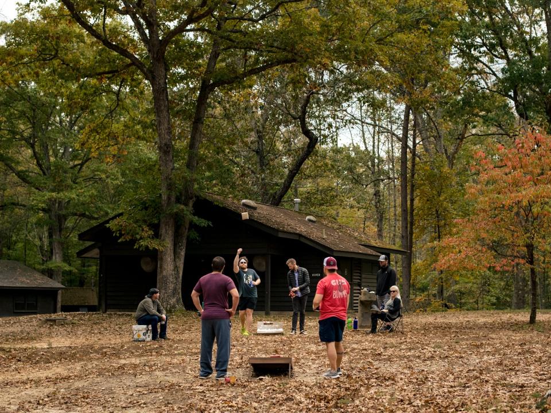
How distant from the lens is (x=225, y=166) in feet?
90.5

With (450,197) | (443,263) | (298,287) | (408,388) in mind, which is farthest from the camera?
(450,197)

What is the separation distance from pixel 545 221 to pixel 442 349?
6.20 metres

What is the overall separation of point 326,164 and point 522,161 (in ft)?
66.2

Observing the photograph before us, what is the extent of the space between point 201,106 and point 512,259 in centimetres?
1291

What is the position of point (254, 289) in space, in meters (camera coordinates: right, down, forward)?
(-0.51, 2.03, 16.47)

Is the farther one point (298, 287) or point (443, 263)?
point (443, 263)

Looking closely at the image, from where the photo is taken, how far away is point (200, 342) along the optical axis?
48.9ft

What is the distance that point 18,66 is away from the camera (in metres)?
25.3

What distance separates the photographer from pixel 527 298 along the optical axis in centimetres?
5481

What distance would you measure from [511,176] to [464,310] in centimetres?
2051

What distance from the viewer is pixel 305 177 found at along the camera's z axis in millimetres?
37938

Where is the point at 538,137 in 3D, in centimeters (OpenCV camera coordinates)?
(700, -183, 1794)

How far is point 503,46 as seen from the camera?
2780cm

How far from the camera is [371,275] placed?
30.5m

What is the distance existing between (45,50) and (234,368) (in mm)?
17862

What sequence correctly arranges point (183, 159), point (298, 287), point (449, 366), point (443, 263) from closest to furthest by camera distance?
point (449, 366) < point (298, 287) < point (443, 263) < point (183, 159)

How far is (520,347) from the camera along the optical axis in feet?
42.4

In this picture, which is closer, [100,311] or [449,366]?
[449,366]

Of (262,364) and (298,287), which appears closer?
(262,364)

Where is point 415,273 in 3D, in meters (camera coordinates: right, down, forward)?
(7.91, 3.82, 38.09)

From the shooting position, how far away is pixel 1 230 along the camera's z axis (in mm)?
44000

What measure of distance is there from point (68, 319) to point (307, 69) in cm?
1561
